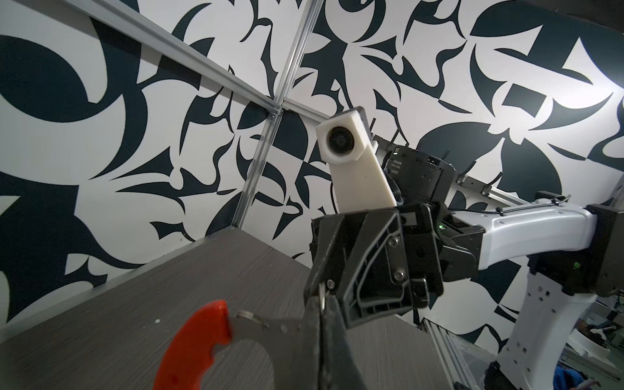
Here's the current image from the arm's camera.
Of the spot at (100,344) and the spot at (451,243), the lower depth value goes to the spot at (451,243).
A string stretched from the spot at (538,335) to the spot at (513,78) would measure 60 cm.
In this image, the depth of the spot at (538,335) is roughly 34 cm.
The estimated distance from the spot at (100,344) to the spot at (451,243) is 49 cm.
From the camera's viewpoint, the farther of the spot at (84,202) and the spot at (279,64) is the spot at (279,64).
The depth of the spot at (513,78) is 61 cm.
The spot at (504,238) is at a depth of 28 cm.
